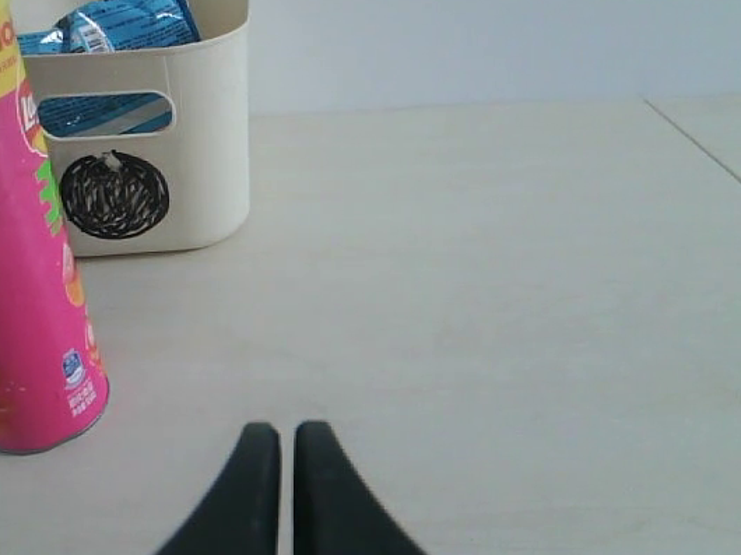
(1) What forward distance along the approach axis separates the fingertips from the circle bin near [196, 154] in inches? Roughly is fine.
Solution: 13 in
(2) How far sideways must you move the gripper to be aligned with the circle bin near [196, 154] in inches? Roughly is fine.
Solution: left 2 in
